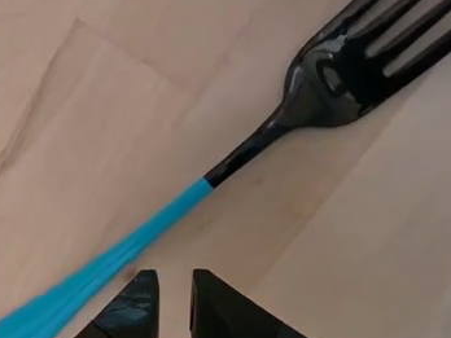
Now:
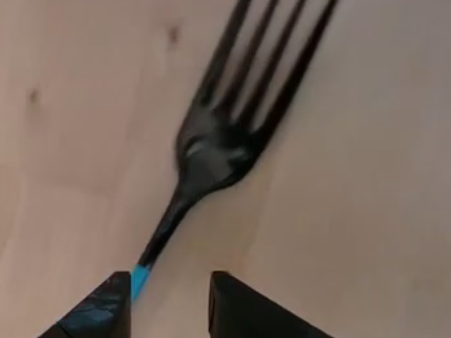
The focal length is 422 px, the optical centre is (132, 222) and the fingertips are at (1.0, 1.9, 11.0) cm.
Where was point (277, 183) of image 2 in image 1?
[386, 136]
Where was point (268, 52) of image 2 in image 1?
out of view
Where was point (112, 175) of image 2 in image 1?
[209, 72]
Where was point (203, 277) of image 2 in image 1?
[261, 214]
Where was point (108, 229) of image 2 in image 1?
[182, 131]
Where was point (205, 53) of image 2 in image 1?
out of view
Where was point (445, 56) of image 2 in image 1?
out of view
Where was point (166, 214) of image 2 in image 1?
[258, 131]
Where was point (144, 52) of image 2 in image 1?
out of view
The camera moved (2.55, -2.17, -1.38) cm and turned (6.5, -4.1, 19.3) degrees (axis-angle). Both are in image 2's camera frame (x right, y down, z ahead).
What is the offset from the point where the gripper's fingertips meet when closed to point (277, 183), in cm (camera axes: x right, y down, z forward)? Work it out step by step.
Same point in image 1: (386, 136)
Lens distortion: small
Without the rotation = (386, 136) rotated by (-6.5, 4.1, -19.3) degrees = (384, 97)
Shift in x = 384 − 277 = 107 px
Pixels from centre = 384 − 132 = 252 px
Depth = (focal length × move right − pixels from centre × move ahead) / shift = (422 × 2.55 − 252 × (-1.38)) / 107 = (1076.1 − (-347.76)) / 107 = 1423.86 / 107 = 13.3 cm
Right of the camera = (x − centre x) × depth / focal length = (277 − 132) × 13.3 / 422 = 4.6 cm
Down from the camera = (y − centre y) × depth / focal length = (183 − 222) × 13.3 / 422 = -1.2 cm
Offset = (right, down, depth) − fingertips = (4.6, -1.2, 13.3) − (1.0, 1.9, 11.0) = (3.6, -3.1, 2.3) cm
Between the fingers? no
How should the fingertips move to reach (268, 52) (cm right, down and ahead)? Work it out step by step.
Same point in image 1: out of view, so can't triangulate
Estimated depth ≈ 12.6 cm
Right of the camera = (x − centre x) × depth / focal length = (268 − 132) × 12.6 / 422 = 4.1 cm
Down from the camera = (y − centre y) × depth / focal length = (52 − 222) × 12.6 / 422 = -5.1 cm
Offset = (right, down, depth) − fingertips = (4.1, -5.1, 12.6) − (1.0, 1.9, 11.0) = (3.1, -7.0, 1.6) cm
Between the fingers? no
